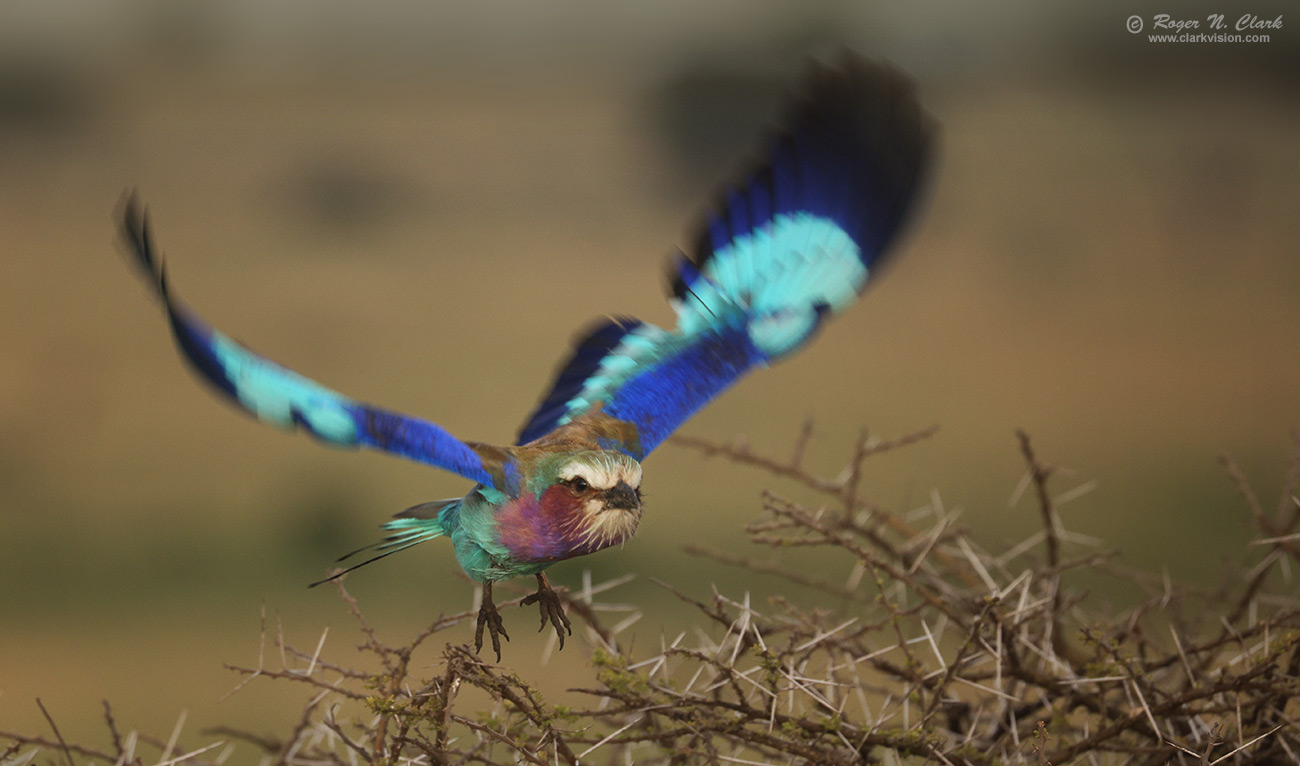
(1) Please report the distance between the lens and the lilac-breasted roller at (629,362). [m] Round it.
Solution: approx. 0.93 m
